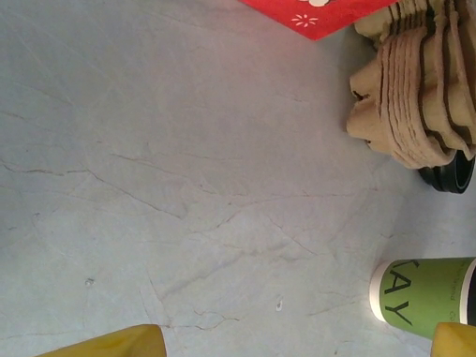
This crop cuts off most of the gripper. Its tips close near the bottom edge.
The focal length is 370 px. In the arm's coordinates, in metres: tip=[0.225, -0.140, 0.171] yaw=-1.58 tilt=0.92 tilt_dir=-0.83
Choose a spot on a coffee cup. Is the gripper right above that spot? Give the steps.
Coffee cup: pixel (440, 296)
Going straight down, the gripper lands at: (105, 292)
Offset right in the image ≈ 0.226 m
Offset up in the image ≈ -0.017 m
Image right, in the arm's axes = (cos(yaw), sin(yaw)) = (cos(-1.58), sin(-1.58)) = (-0.009, -1.000)
Image up, in the arm's axes = (-sin(yaw), cos(yaw)) = (1.000, -0.009)
Move = offset right × image right + offset up × image up = 0.226 × (-0.009, -1.000) + (-0.017) × (1.000, -0.009) = (-0.019, -0.226) m
Goal = tip + move = (0.225, -0.140) + (-0.019, -0.226) = (0.206, -0.366) m
Distance to move = √((-0.019)² + (-0.226)²) = 0.227 m
Lined up (within 0.02 m)? 0.227 ≥ 0.02, so no
